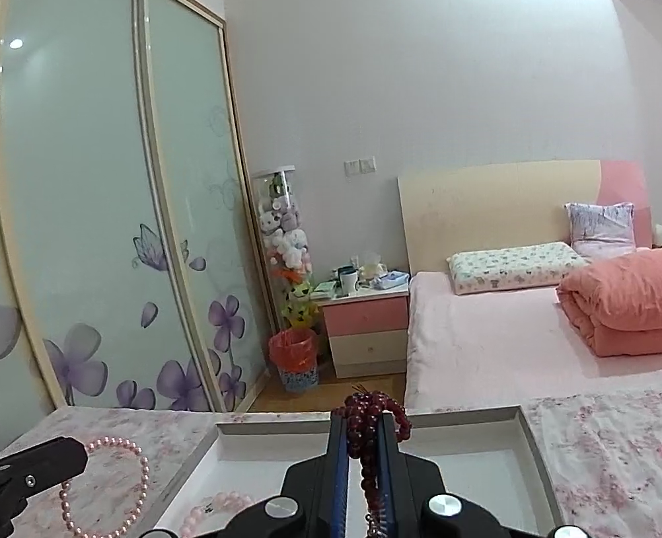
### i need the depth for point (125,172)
1412 mm

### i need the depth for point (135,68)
1462 mm

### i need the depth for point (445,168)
2170 mm

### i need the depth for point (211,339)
1826 mm

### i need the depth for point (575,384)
906 mm

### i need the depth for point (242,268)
2244 mm

